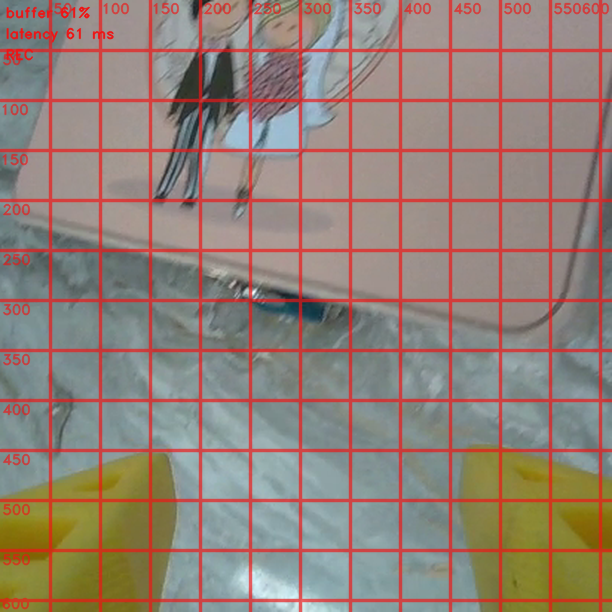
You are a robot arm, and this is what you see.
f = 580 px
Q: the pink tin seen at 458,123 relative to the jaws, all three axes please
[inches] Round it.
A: right: 2, up: 1, forward: 4
